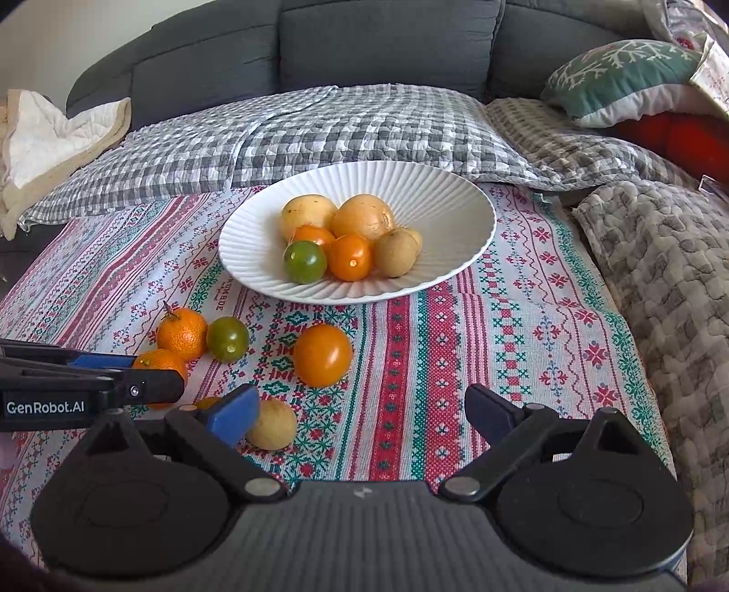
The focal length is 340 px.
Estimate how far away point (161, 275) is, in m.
0.28
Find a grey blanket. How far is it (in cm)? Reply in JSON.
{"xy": [262, 140], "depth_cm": 39.3}
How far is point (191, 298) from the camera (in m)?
0.26
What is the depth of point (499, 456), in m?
0.07
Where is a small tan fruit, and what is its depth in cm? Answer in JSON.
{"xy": [274, 430], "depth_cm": 15.1}
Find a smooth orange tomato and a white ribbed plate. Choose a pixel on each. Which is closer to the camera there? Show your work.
Smooth orange tomato: at (350, 260), depth ≈ 20.3 cm
White ribbed plate: at (454, 216), depth ≈ 25.5 cm
Comparison: 20.3 < 25.5
Answer: smooth orange tomato
